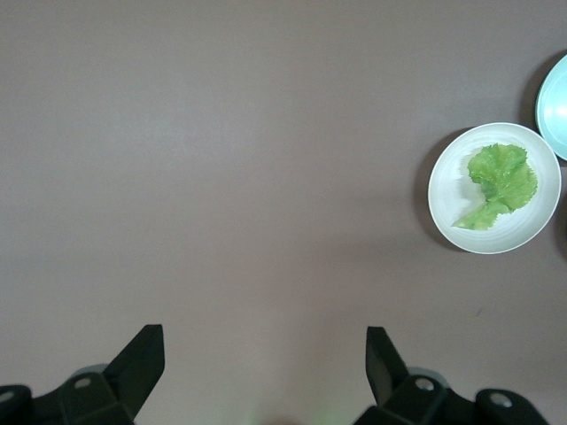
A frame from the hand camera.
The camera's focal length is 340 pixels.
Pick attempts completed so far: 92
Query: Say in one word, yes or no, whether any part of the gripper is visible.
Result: Yes
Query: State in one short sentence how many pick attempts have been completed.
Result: 92 pick attempts have been completed.
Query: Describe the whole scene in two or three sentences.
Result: A plain greyish surface fills most of the view, with a white plate holding a green lettuce leaf on the right and part of a light blue dish beside it at the edge. Two black gripper fingers reach in from the bottom of the picture.
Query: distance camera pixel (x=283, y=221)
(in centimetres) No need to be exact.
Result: I'd say 63 centimetres.
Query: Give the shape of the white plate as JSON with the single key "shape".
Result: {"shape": "round"}
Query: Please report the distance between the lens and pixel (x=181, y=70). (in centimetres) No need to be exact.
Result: Depth: 59 centimetres.
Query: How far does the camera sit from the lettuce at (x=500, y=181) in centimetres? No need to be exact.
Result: About 59 centimetres from the camera.
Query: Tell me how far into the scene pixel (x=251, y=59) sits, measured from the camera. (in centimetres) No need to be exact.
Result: Roughly 58 centimetres from the viewpoint.
